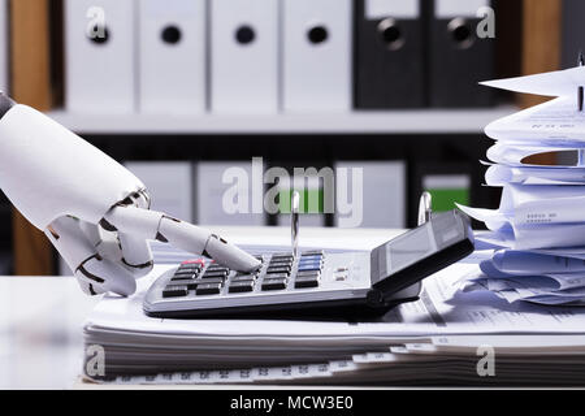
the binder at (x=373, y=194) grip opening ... 0.3 ft
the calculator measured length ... 0.7 ft
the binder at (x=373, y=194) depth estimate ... 5.0 ft
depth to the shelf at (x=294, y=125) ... 5.0 ft
